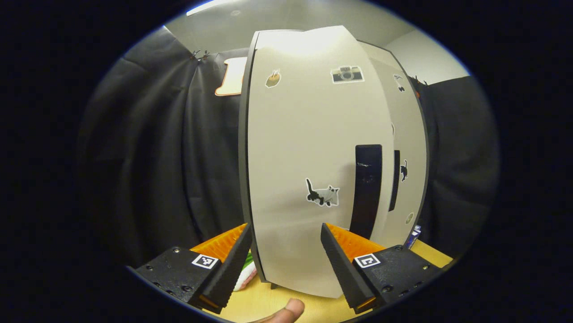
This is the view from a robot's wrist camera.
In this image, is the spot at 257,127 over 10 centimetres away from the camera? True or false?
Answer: True
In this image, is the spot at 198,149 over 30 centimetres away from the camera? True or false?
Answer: True
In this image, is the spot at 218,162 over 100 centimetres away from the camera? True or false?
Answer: False
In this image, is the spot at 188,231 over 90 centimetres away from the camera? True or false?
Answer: False
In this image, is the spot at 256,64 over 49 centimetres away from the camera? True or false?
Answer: False
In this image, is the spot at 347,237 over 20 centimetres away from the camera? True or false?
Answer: False
